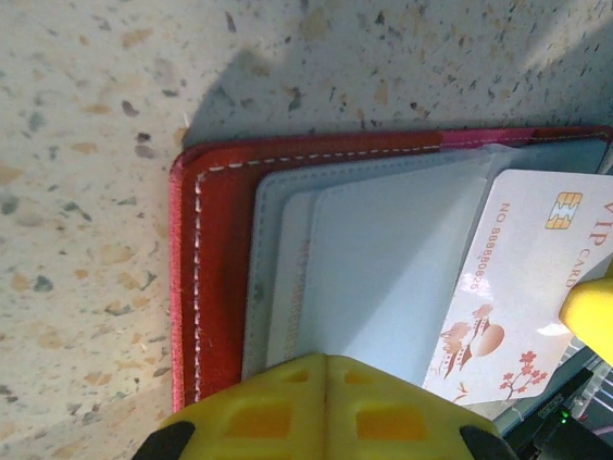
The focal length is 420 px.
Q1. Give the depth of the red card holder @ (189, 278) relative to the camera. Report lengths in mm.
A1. 68 millimeters

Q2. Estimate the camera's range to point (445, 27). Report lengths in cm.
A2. 7.9 centimeters

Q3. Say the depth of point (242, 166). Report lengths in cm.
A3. 6.5 centimeters

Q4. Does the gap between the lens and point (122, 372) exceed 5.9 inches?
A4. No

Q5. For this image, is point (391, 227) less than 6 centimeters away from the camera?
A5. No

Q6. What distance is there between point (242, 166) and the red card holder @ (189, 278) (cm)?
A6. 2.0 centimeters

